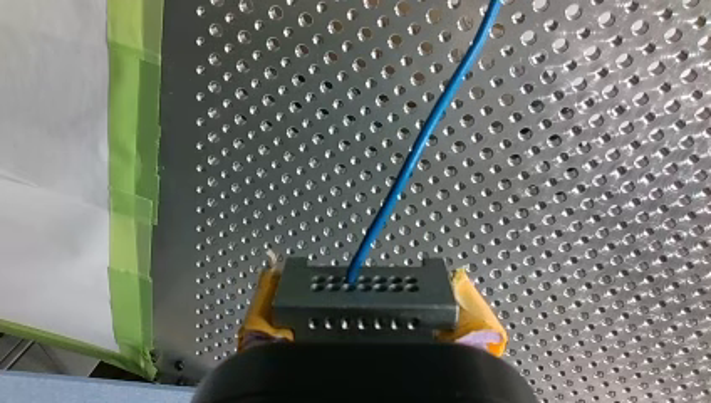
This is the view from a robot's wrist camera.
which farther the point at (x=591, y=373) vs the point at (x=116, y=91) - the point at (x=591, y=373)
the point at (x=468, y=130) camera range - 35 centimetres
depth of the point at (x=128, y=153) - 41 centimetres
